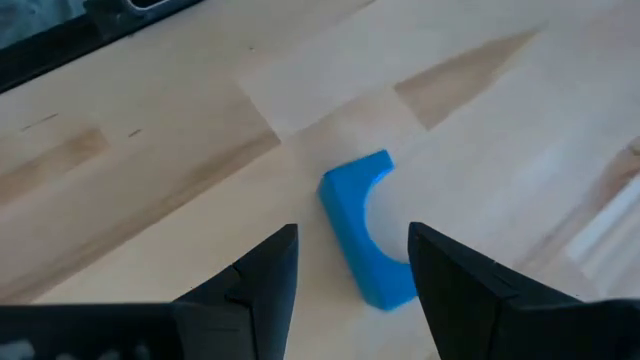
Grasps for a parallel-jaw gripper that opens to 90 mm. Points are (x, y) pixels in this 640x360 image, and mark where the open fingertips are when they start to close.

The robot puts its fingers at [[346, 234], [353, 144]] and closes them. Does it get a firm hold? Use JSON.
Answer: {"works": false, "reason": "finger_hits_object"}

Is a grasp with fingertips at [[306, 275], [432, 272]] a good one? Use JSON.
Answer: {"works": true}

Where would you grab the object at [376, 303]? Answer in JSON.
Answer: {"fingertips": [[310, 242], [389, 228]]}

